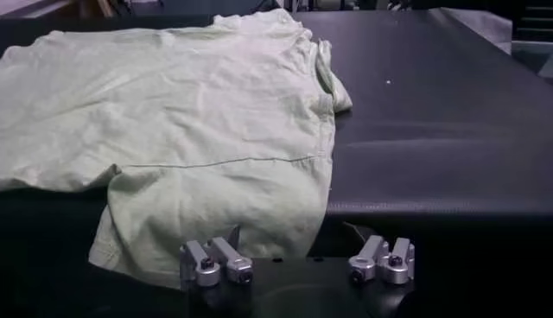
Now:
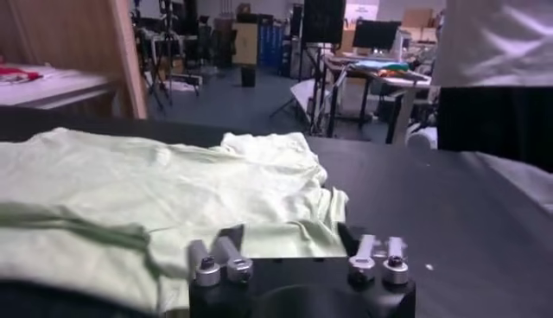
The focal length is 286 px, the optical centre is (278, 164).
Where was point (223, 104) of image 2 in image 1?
[192, 12]
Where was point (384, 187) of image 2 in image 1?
[358, 42]
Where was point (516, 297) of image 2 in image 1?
[447, 92]
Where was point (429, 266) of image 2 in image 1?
[390, 84]
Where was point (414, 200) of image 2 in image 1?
[383, 47]
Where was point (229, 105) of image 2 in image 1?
[199, 12]
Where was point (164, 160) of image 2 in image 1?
[169, 42]
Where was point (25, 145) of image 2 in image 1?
[35, 47]
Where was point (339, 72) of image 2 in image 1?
out of view
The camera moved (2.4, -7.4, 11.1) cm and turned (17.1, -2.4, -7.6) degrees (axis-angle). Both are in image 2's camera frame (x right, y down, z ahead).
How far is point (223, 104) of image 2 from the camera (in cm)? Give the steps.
In image 1: (192, 12)
Lens distortion: small
Without the rotation = (192, 12) rotated by (-17.1, 2.4, 7.6) degrees = (226, 102)
Disparity in x = 226 - 223 = 3 px, too small to triangulate
Estimated depth ≈ 390.8 cm
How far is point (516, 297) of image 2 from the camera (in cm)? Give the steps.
In image 1: (447, 92)
Lens distortion: small
Without the rotation = (447, 92) rotated by (-17.1, 2.4, 7.6) degrees = (463, 202)
Disparity in y = 202 - 297 = -95 px
Pixels from centre = 202 - 164 = 38 px
Depth = (focal length * move down - pixels from centre * move ahead) / disparity = (286 * (-7.4) - 38 * 11.1) / (-95) = (-2116.4 - 421.8) / (-95) = -2538.2 / (-95) = 26.7 cm
